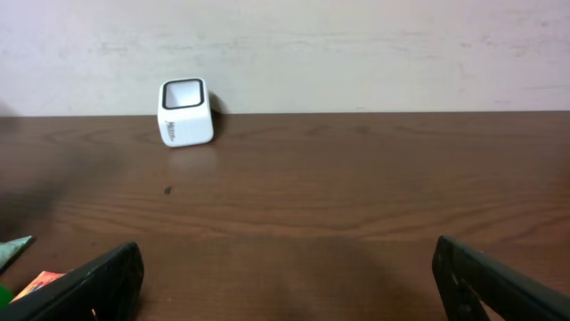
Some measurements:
Please tell me the depth of the spot at pixel [490, 114] as seen from the camera.
=> ~0.565 meters
How far into the scene is the spot at pixel [468, 35], counting from the camera?
=> ~0.500 meters
How far is the spot at pixel [524, 287] from where the picture was taken?
=> ~0.064 meters
Length of the straight line joining the spot at pixel [524, 287] and the spot at pixel [150, 227]?
=> ~0.351 meters
Which is farther away in this picture, the spot at pixel [234, 211] or the spot at pixel [129, 37]?
=> the spot at pixel [129, 37]
